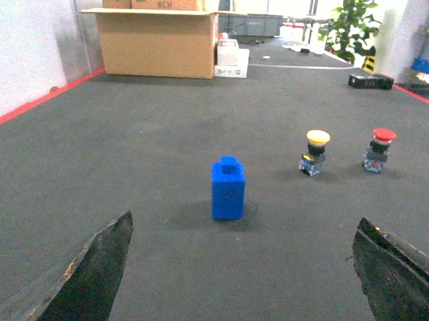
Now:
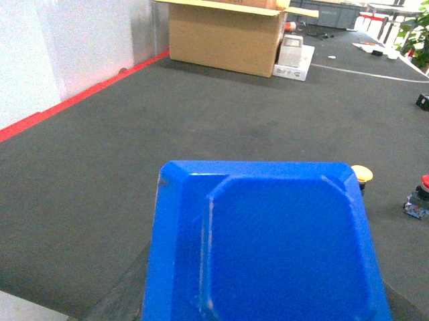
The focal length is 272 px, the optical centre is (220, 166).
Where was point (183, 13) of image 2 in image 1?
[112, 24]
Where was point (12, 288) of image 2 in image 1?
out of view
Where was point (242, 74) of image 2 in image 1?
[184, 79]
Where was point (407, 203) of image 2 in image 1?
[365, 160]
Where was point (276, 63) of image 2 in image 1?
[216, 64]
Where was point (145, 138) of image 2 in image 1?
[89, 147]
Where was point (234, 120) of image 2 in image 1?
[184, 117]
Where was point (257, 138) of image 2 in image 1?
[210, 130]
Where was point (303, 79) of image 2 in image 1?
[244, 76]
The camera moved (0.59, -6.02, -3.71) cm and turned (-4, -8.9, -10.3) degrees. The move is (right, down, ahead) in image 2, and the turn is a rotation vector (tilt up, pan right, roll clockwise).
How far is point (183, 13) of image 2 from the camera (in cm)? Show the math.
Same point in image 1: (112, 24)
Lens distortion: small
Corrected for the turn = (112, 24) rotated by (4, 8.9, 10.3) degrees = (183, -8)
Parallax in y = -8 - 13 = -21 px
Pixels from centre = -8 - 166 = -174 px
Depth = (focal length × move down - pixels from centre × move ahead) / parallax = (272 × (-6.02) - (-174) × (-3.71)) / (-21) = (-1637.44 - 645.54) / (-21) = -2282.98 / (-21) = 108.7 cm
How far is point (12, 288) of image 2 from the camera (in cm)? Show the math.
Same point in image 1: out of view, so can't triangulate
Estimated depth ≈ 37.3 cm
